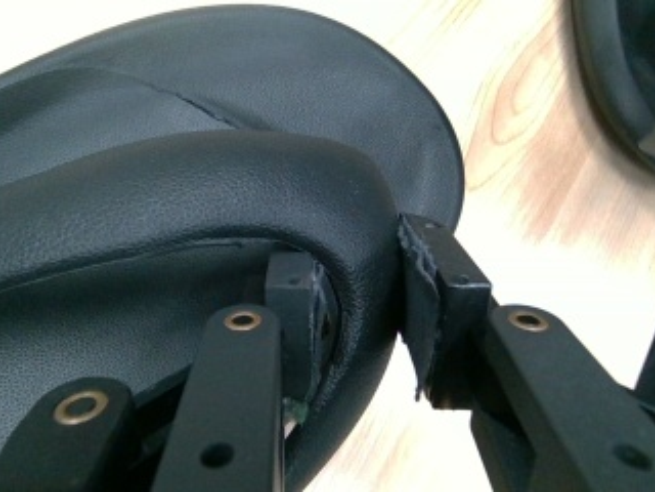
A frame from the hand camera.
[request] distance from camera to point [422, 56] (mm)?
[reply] 204 mm
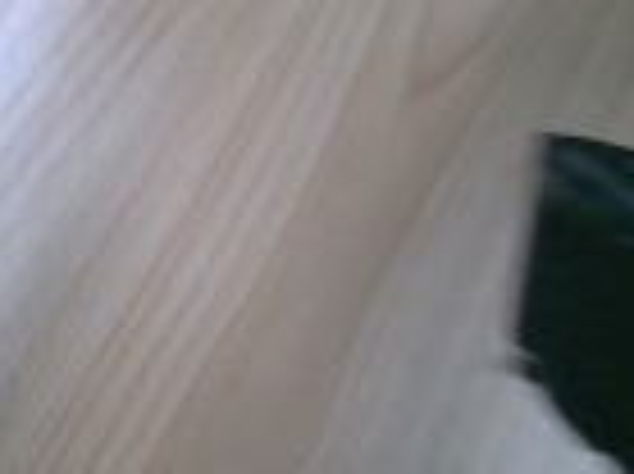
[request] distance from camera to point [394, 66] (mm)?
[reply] 202 mm
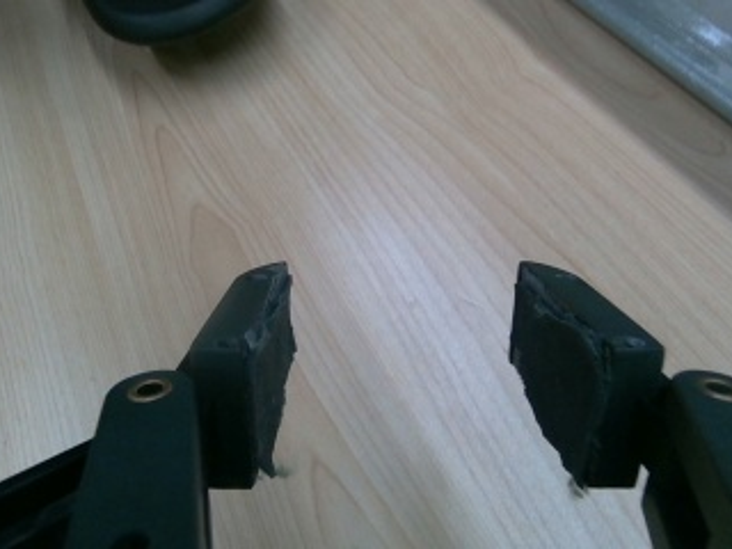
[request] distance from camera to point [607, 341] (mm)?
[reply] 73 mm
